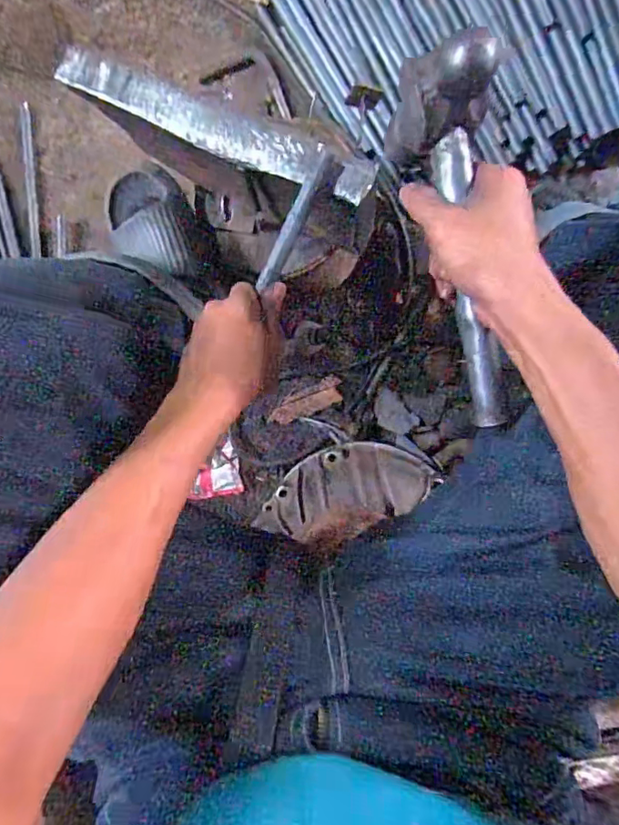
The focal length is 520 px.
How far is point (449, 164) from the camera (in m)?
0.328
